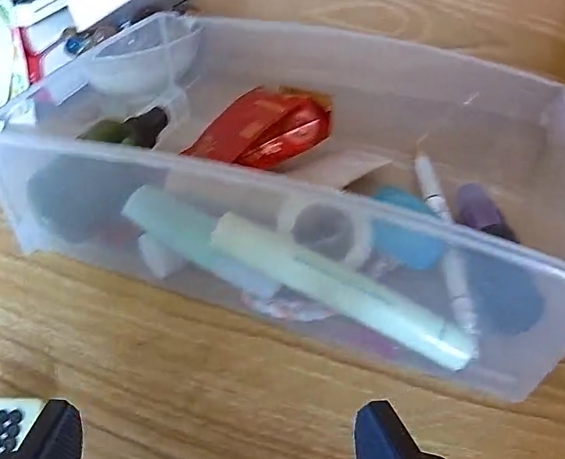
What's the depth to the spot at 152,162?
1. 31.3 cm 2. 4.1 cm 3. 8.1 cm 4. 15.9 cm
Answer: 4.
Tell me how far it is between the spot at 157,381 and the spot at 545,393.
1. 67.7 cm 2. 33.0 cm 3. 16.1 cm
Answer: 3.
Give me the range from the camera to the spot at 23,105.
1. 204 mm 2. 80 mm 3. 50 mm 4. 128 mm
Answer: 1.
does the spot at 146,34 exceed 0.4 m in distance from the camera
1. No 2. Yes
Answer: 1.
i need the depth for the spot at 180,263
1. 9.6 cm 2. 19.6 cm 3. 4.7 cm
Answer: 2.
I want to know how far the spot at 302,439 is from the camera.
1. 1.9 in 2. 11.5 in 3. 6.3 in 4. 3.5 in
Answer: 3.
